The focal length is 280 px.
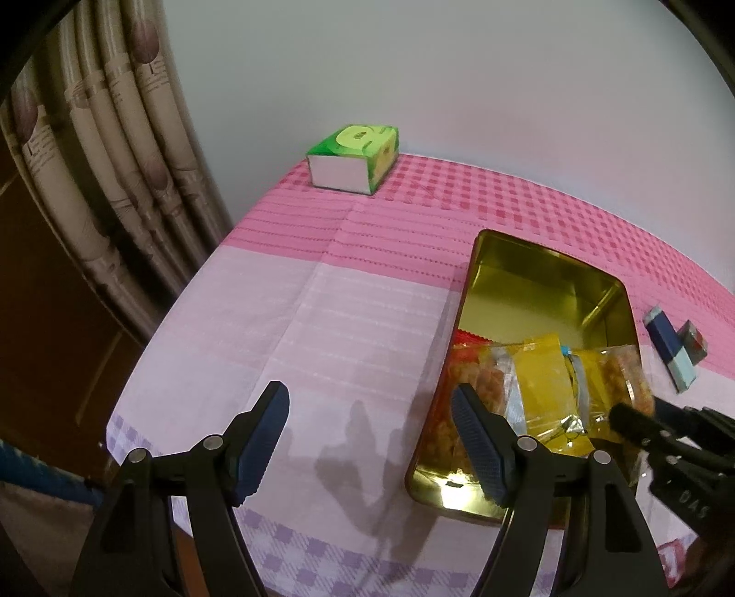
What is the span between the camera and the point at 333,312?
255 mm

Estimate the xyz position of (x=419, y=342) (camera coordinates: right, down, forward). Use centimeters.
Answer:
(4.3, 2.6, 23.4)

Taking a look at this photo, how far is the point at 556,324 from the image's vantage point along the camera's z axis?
0.23m

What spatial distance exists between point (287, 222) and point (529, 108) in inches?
16.21

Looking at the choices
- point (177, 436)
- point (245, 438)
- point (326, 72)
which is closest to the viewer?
point (245, 438)

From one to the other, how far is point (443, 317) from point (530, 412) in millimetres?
118

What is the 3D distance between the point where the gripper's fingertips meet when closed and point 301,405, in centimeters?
9.9

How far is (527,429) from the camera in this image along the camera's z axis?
0.492ft

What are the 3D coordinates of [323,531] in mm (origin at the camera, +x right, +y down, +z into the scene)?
(-31, 150, 149)

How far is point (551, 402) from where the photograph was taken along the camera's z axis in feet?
0.51

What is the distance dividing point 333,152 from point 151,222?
1.697 ft

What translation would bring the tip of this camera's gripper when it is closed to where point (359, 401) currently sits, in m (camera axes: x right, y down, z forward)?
(-0.007, 0.033, 0.076)

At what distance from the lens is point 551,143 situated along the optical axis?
331mm

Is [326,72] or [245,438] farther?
[326,72]

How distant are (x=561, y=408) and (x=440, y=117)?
445 millimetres

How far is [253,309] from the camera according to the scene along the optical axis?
0.853 feet

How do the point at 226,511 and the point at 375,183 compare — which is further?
the point at 375,183

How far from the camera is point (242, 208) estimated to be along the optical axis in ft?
2.28

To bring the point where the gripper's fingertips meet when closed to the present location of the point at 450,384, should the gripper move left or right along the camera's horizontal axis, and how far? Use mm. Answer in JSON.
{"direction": "right", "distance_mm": 53}

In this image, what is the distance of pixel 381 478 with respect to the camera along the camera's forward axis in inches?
6.77

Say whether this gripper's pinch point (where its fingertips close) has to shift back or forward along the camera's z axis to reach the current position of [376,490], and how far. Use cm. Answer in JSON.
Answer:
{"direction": "forward", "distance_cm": 3.6}

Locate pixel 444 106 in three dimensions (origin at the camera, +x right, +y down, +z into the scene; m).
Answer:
(0.122, -0.331, 0.356)

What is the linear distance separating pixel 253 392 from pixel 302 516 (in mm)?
107

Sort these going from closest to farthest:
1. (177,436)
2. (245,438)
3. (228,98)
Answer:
(245,438) < (177,436) < (228,98)

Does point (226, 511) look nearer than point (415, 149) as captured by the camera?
Yes

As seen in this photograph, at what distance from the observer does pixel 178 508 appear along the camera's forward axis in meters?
0.15

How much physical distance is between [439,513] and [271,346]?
0.19 m
